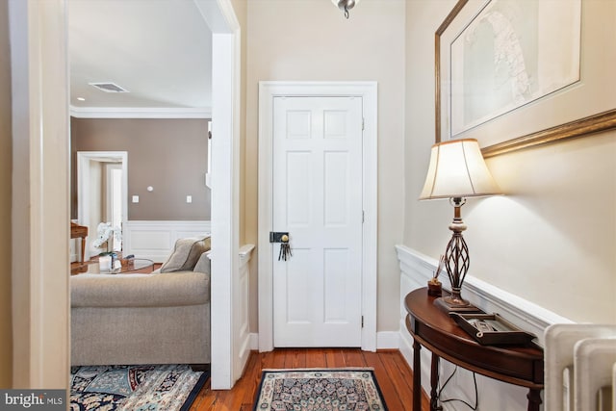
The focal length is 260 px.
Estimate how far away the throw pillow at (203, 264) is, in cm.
182.1
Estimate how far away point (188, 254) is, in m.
1.929
